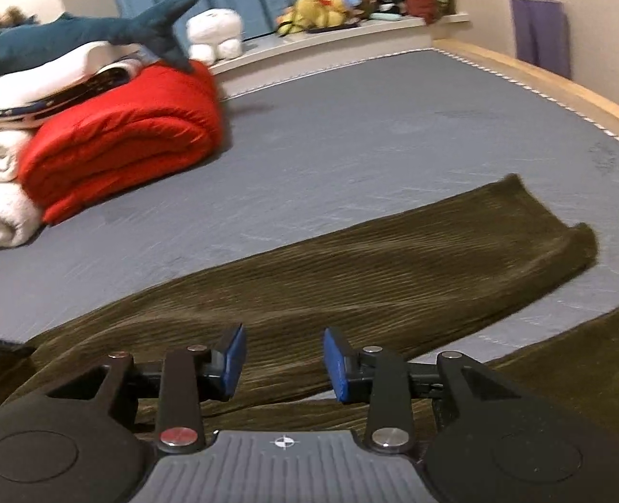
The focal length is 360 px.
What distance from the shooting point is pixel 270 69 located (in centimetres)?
121.0

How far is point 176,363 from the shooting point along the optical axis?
86 mm

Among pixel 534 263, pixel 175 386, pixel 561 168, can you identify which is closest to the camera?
pixel 175 386

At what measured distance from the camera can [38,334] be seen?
1.618ft

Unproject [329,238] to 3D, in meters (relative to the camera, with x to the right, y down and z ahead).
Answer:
(0.026, -0.017, 0.465)

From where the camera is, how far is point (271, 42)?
1300mm

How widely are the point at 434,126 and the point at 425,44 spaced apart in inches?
31.36

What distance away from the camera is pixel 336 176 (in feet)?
2.050

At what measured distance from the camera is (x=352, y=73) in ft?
3.721

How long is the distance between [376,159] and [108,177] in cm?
66.4

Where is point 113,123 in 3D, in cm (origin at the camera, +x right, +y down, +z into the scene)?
(-44.7, -29.7, 69.8)

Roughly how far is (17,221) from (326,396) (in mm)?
973

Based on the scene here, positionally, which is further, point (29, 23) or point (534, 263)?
point (29, 23)

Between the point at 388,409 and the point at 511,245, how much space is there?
0.370 meters

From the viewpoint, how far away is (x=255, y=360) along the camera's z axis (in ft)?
1.142

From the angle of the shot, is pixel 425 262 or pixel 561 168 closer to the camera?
pixel 425 262

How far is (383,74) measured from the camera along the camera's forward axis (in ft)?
3.440

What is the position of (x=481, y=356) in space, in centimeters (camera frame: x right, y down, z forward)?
(16.6, 10.0, 30.6)

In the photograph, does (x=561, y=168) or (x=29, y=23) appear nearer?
(x=561, y=168)

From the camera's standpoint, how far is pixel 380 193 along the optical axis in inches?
21.75

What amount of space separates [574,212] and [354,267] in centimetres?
33.6

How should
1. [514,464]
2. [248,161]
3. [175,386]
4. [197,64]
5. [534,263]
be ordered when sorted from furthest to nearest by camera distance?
[197,64]
[248,161]
[534,263]
[175,386]
[514,464]

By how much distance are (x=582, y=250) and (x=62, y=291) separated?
0.837 m
